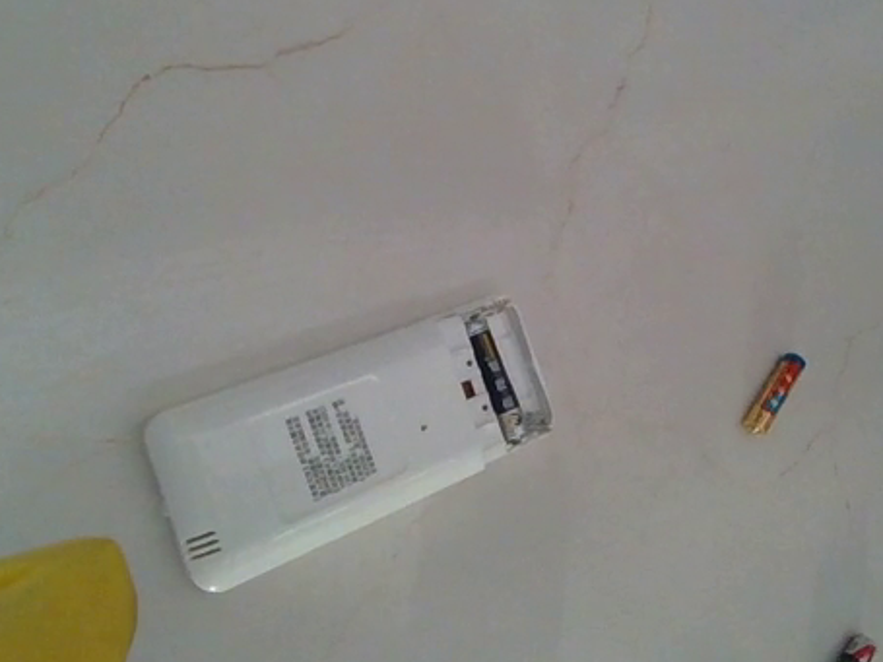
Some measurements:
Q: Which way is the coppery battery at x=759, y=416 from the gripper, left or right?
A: right
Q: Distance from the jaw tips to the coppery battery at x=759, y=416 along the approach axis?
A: 19.8 cm
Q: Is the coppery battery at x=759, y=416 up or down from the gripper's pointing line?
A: down
